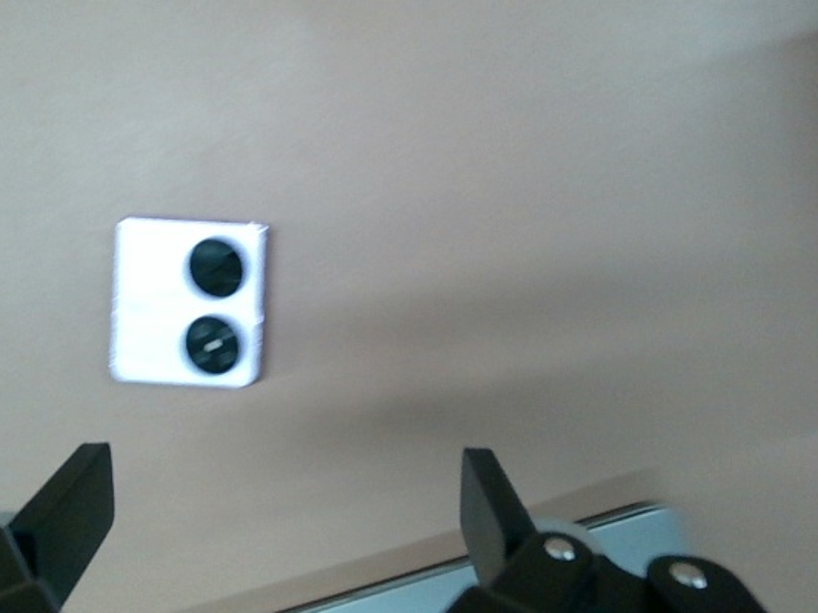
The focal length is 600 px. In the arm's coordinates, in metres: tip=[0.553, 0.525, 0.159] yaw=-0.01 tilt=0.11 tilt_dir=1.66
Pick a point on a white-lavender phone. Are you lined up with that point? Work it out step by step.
White-lavender phone: at (188, 301)
Going straight down, the gripper lands at: (312, 352)
Offset right in the image: about -0.063 m
Offset up in the image: about 0.030 m
Image right, in the arm's axes = (cos(yaw), sin(yaw)) = (cos(-0.01), sin(-0.01)) = (1.000, -0.010)
Image up, in the arm's axes = (-sin(yaw), cos(yaw)) = (0.010, 1.000)
Move = offset right * image right + offset up * image up = -0.063 * (1.000, -0.010) + 0.030 * (0.010, 1.000) = (-0.063, 0.031) m
Goal = tip + move = (0.553, 0.525) + (-0.063, 0.031) = (0.490, 0.556) m
Length of the move = sqrt((-0.063)^2 + 0.031^2) = 0.070 m
Lined up (within 0.02 m)? 0.070 >= 0.02, so no
